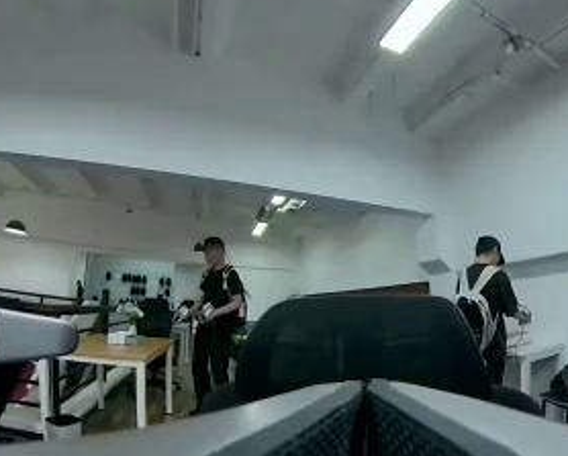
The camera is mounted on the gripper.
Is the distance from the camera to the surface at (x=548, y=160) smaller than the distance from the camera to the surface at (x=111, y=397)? yes
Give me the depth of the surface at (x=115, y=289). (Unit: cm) roughly 633 cm
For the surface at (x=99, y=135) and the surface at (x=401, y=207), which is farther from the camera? the surface at (x=401, y=207)
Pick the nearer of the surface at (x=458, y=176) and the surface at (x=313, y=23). the surface at (x=313, y=23)
